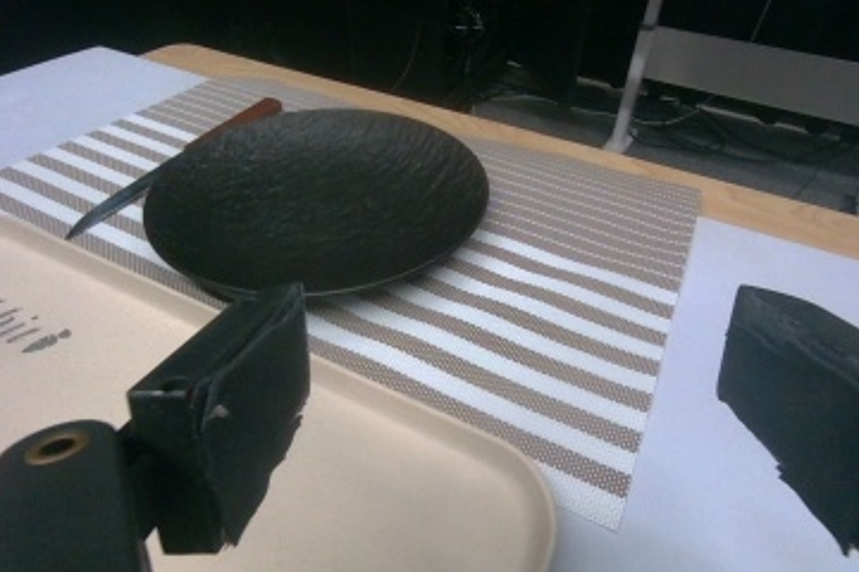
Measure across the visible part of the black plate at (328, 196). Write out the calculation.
Real size ~ 20.1 cm
Edge pixels: (146, 202), (485, 202)
Size in pixels = 485 - 146 = 339 px
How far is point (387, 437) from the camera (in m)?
0.222
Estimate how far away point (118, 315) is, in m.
0.265
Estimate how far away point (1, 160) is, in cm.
37.3
